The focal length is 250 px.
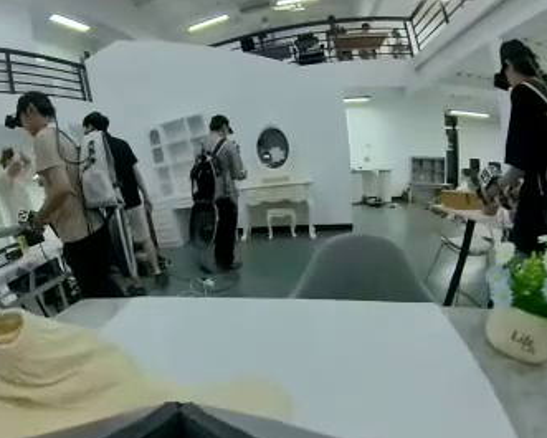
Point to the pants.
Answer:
(25, 359)

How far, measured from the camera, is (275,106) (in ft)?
11.90

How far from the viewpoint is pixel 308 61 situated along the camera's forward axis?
16.320 ft

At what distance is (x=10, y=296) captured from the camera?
1.24 m

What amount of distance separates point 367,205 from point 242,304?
540.4 cm

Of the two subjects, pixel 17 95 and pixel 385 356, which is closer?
pixel 385 356

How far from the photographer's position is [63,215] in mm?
998

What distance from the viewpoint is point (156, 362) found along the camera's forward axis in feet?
1.11

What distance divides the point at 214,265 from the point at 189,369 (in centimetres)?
247.3

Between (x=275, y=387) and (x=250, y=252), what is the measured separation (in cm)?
284.2

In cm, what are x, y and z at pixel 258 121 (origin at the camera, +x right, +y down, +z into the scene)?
(-16.0, -138.2, 366.0)

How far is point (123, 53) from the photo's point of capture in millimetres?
3487

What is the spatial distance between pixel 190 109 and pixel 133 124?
102.3cm

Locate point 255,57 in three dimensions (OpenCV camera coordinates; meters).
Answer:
(-0.118, -2.316, 3.517)

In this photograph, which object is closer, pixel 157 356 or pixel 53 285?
pixel 157 356

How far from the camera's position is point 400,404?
279mm

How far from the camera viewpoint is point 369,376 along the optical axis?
1.083ft
